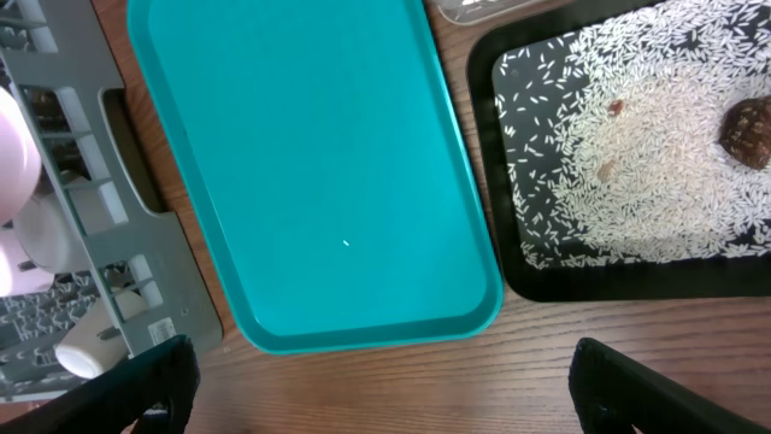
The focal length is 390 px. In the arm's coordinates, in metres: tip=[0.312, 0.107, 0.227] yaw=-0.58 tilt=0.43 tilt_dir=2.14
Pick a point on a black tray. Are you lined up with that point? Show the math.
Black tray: at (696, 277)
Spot straight below the gripper: (499, 191)
Offset right in the picture ≈ 0.132 m
Offset up in the picture ≈ -0.047 m
Picture right, in the arm's axes = (cos(yaw), sin(yaw)) = (cos(-0.58), sin(-0.58)) = (0.836, -0.548)
Picture up, in the arm's axes = (-sin(yaw), cos(yaw)) = (0.548, 0.836)
Move = offset right × picture right + offset up × picture up = 0.132 × (0.836, -0.548) + (-0.047) × (0.548, 0.836) = (0.085, -0.112) m
Goal = tip + move = (0.312, 0.107) + (0.085, -0.112) = (0.397, -0.005) m
Distance to move = √(0.085² + (-0.112)²) = 0.141 m
Lined up (within 0.02 m)? 0.141 ≥ 0.02, so no
